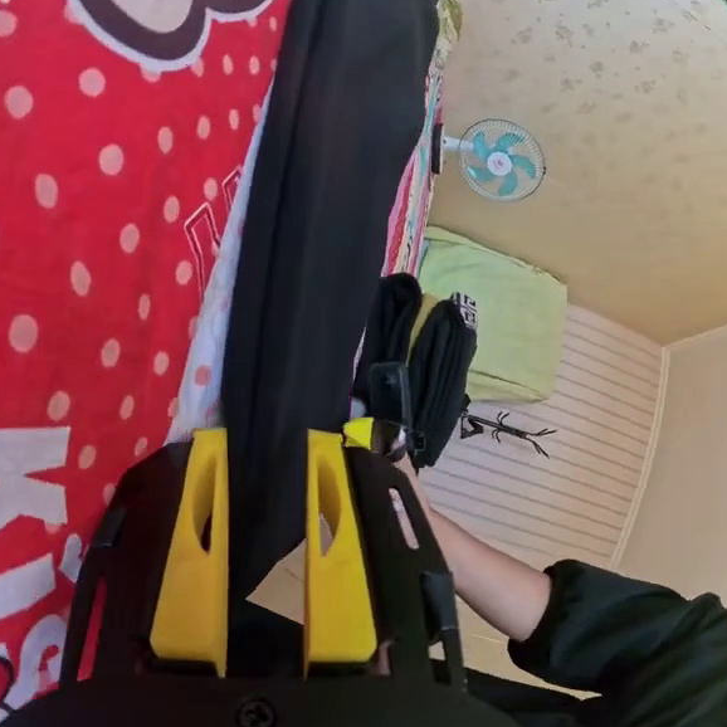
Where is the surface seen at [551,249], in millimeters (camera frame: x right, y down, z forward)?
(1294, -803, 2265)

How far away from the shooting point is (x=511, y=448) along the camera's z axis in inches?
100.60

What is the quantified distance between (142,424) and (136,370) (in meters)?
0.018

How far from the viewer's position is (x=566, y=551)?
2.458 m

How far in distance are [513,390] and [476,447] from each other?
0.493 metres

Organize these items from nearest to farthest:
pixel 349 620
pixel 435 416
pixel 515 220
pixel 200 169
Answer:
1. pixel 349 620
2. pixel 200 169
3. pixel 435 416
4. pixel 515 220

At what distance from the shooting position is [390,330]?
66.0 centimetres

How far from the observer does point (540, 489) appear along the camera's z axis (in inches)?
99.43

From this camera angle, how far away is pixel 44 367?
0.186 ft

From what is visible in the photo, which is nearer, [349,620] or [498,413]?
[349,620]

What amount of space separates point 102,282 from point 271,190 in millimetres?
92

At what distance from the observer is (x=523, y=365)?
2.437 meters

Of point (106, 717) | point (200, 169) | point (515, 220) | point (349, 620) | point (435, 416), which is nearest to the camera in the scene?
point (106, 717)

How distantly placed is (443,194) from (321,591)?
241.7 cm

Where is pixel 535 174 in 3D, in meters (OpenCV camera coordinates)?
(0.768, -0.831, 1.387)

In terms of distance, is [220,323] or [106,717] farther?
[220,323]

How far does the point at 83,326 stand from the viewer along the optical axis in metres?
0.068

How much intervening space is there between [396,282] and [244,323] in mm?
565

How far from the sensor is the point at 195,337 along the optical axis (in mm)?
121

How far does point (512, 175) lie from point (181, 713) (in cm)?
179.0

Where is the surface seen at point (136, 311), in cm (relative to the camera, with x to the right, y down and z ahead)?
(-6.3, -1.8, 8.7)

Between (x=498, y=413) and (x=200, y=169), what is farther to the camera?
(x=498, y=413)

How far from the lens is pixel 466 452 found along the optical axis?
2.551 metres
